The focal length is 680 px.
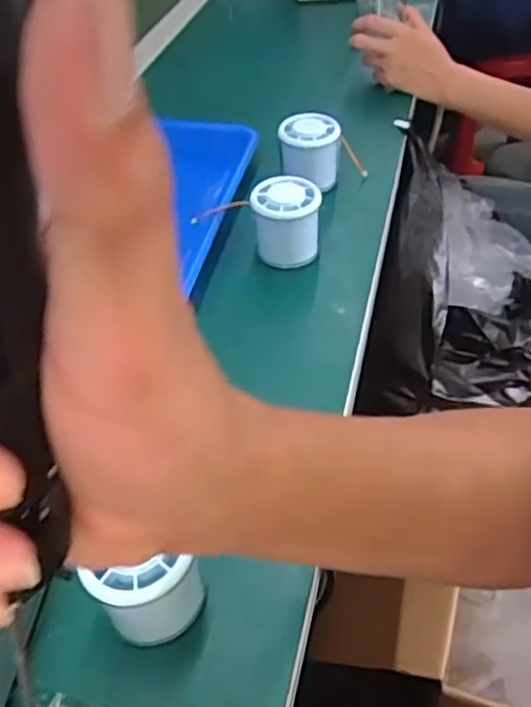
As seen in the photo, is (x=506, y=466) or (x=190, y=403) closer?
(x=190, y=403)

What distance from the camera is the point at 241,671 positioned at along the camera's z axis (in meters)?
0.37

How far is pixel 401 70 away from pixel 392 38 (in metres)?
0.04

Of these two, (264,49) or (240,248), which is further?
(264,49)

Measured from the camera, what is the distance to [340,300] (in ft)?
1.73

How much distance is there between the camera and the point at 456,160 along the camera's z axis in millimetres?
1926

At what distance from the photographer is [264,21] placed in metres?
1.06

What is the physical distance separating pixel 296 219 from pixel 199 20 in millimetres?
746

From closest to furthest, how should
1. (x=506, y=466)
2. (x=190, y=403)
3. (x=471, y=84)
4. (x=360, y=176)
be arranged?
(x=190, y=403)
(x=506, y=466)
(x=360, y=176)
(x=471, y=84)

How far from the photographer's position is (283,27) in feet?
3.40

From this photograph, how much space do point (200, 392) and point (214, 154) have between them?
1.890 ft

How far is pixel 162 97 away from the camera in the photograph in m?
1.17

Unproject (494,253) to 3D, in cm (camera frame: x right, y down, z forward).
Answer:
(29.0, -12.7, 83.8)

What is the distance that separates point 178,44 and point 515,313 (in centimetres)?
71.9

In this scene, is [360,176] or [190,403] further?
[360,176]

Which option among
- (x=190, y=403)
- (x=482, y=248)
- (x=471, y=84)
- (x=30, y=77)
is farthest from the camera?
(x=482, y=248)

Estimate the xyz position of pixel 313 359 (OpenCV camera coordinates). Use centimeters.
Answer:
(4.5, 0.5, 62.5)

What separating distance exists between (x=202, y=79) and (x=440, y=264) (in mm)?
669

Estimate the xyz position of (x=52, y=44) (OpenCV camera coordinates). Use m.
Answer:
(-0.028, -0.041, 0.088)

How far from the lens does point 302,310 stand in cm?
59.3

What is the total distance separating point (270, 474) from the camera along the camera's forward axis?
0.593 ft

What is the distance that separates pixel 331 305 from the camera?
52.6 centimetres

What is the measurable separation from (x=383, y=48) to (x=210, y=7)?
1.566ft
